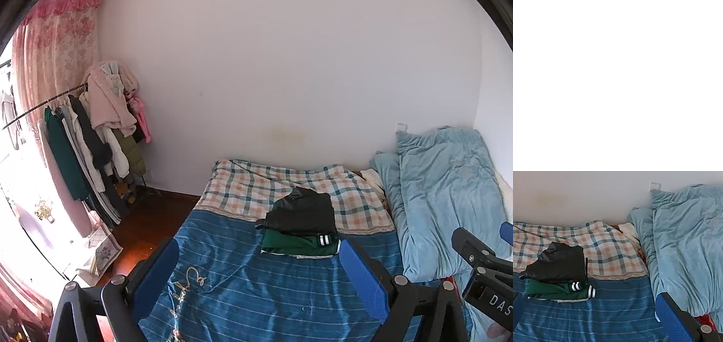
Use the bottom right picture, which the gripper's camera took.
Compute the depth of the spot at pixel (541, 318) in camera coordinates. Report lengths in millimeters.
692 mm
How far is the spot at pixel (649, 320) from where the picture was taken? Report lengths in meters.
0.800 m
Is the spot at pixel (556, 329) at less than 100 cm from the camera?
yes
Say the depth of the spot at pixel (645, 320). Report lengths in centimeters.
79.9 cm
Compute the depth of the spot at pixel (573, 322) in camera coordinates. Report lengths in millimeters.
717 mm
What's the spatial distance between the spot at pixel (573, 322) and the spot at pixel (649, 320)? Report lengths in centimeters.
38.2 cm
